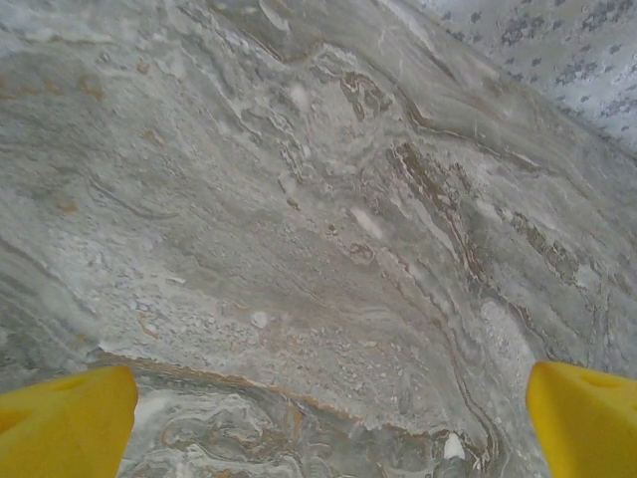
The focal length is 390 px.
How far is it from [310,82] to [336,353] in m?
0.21

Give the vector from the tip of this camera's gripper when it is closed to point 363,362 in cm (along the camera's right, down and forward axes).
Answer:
(2.6, 5.0, 17.5)

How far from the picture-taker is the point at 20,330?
17.8 cm

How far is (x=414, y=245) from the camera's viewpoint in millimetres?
322

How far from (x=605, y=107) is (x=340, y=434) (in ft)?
1.96

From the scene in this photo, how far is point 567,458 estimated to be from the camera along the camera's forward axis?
0.259ft

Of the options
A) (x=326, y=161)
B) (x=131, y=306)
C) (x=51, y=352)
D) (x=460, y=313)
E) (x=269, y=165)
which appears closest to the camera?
(x=51, y=352)

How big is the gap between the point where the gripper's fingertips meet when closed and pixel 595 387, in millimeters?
55

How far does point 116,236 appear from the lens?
0.689ft

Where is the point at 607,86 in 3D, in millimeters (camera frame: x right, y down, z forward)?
(387, -209, 526)

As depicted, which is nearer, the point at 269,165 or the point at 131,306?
the point at 131,306

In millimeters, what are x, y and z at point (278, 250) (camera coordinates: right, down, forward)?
(-30, 7, 257)

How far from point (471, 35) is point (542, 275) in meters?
0.29

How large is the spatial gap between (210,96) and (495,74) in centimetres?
36.2

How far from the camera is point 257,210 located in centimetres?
25.7

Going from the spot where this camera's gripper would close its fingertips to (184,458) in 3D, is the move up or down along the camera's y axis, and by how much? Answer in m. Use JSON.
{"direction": "down", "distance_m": 0.077}

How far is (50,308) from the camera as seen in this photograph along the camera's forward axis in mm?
186

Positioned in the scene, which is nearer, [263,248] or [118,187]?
[118,187]

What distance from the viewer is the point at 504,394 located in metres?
0.33

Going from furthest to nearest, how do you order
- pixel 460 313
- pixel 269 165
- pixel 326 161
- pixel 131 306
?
pixel 460 313, pixel 326 161, pixel 269 165, pixel 131 306

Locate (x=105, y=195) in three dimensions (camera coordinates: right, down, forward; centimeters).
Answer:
(-11.9, -2.4, 21.2)

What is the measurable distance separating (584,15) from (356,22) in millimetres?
279

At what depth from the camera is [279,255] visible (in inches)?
10.12

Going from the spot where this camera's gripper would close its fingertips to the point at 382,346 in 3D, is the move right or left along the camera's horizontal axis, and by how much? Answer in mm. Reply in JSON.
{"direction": "right", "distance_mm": 41}

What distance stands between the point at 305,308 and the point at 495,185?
0.26m

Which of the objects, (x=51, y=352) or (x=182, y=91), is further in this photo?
(x=182, y=91)

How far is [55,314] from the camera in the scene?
187mm
